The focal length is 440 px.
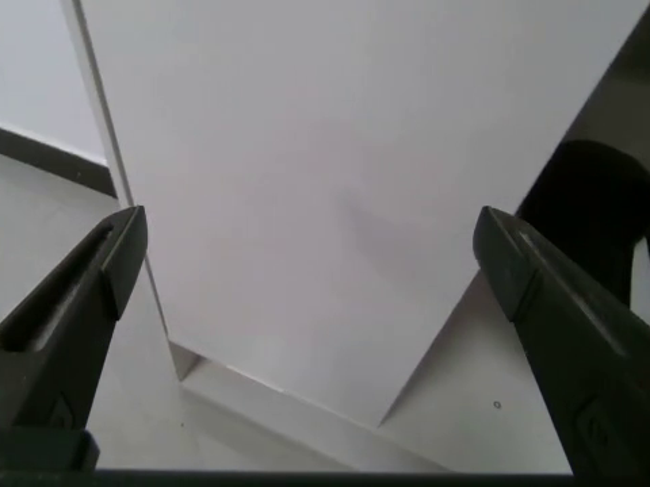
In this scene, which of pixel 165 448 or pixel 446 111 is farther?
pixel 165 448

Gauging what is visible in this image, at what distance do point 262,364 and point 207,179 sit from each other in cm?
25.6

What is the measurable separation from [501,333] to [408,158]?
41.7 cm

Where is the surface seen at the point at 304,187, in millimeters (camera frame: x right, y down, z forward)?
(-14, -37, 289)

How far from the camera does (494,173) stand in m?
0.239

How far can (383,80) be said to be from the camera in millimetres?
224

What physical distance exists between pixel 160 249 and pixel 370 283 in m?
0.198

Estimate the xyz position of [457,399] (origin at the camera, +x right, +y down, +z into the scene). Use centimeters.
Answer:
(15.2, 18.2, 52.9)

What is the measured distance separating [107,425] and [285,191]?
0.504 metres

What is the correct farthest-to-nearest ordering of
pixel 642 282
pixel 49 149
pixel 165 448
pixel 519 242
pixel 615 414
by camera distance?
pixel 49 149, pixel 165 448, pixel 642 282, pixel 519 242, pixel 615 414

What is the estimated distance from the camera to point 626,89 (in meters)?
0.454

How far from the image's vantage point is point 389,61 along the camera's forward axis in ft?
0.712

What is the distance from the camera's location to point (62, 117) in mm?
765

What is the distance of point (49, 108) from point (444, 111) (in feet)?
2.634

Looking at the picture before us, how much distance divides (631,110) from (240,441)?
609 mm

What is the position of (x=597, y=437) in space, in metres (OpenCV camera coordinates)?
(0.050, 0.036, 0.085)

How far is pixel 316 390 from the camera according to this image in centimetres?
48.5

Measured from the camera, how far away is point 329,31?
0.708 feet

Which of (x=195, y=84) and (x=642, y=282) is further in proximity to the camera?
(x=642, y=282)

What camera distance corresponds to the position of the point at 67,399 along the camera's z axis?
3.10 inches

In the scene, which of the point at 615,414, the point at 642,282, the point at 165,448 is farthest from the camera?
the point at 165,448

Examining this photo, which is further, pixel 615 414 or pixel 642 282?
pixel 642 282

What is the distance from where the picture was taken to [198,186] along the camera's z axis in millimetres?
320
